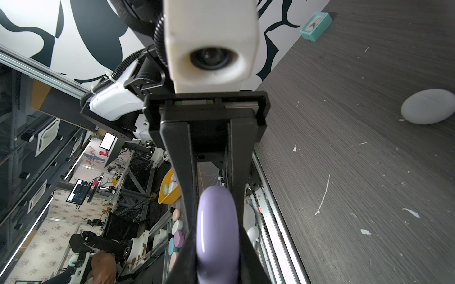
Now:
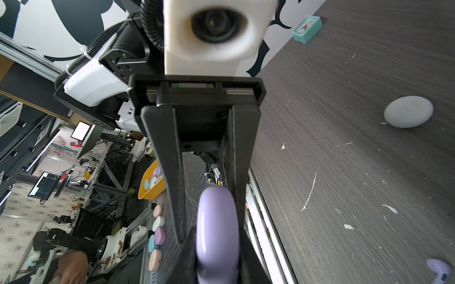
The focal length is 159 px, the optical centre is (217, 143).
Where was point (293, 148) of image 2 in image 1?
[305, 150]
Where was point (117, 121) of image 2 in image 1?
[134, 132]
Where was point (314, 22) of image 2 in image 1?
[322, 18]
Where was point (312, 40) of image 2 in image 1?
[321, 37]
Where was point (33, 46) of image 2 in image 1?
[66, 72]
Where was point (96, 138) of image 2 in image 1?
[120, 147]
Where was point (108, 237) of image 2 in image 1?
[133, 239]
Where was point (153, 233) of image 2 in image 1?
[172, 236]
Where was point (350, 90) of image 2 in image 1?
[364, 86]
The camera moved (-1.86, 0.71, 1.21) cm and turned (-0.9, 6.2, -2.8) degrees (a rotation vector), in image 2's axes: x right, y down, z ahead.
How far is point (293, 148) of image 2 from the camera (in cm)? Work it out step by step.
Match in image 1: (305, 150)
Lens distortion: small
Without the rotation = (305, 150) rotated by (0.9, -6.2, 2.8) degrees = (283, 151)
Disparity in x = 283 - 293 = -10 px
Pixels from centre = 283 - 217 = 66 px
Depth = (focal length * move right - pixels from centre * move ahead) / disparity = (159 * (-1.86) - 66 * 1.21) / (-10) = (-295.74 - 79.86) / (-10) = -375.6 / (-10) = 37.6 cm
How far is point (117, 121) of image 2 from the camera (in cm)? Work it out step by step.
Match in image 1: (134, 132)
Lens distortion: small
Without the rotation = (134, 132) rotated by (0.9, -6.2, 2.8) degrees = (111, 124)
Disparity in x = 111 - 117 = -6 px, too small to triangulate
Depth: about 32.2 cm
